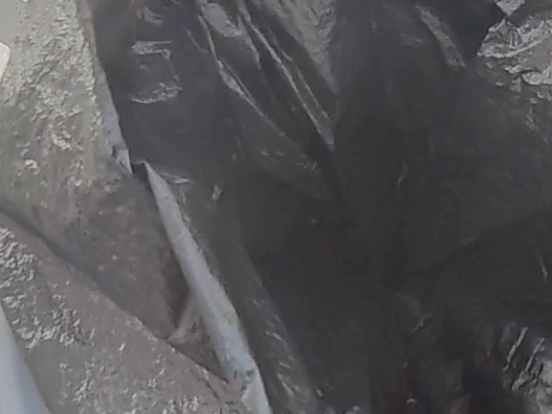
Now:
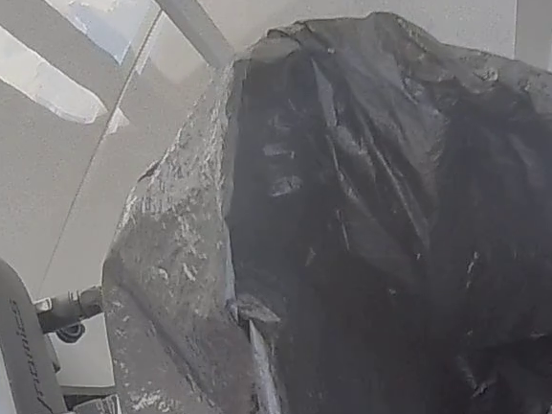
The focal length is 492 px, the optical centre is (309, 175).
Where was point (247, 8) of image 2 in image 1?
out of view
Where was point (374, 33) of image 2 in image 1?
out of view
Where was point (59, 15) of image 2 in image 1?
out of view
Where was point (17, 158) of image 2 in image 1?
out of view
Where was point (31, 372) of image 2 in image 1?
out of view
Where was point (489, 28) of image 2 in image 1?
out of view
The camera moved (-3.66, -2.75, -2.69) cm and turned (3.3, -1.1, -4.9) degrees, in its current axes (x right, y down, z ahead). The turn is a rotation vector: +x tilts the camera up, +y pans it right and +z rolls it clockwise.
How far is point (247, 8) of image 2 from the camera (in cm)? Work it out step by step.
Match in image 1: out of view, so can't triangulate
Depth ≈ 53.2 cm
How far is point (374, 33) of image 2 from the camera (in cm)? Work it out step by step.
Match in image 1: out of view, so can't triangulate
Depth ≈ 17.2 cm
